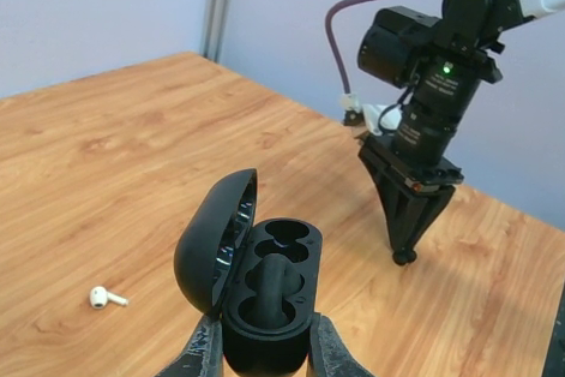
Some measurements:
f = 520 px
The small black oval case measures 4.1 centimetres across.
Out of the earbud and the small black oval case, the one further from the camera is the earbud.
